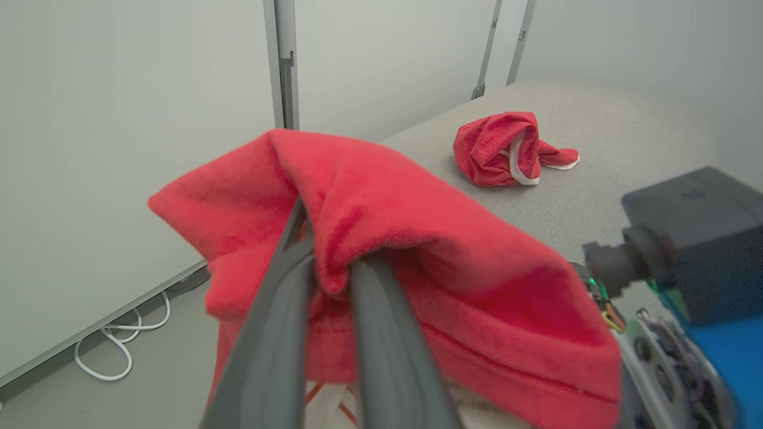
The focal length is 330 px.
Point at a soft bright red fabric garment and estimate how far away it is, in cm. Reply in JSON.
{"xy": [502, 151], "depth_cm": 48.3}
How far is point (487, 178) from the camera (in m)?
0.484
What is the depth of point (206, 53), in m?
0.605
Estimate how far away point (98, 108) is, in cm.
51.2
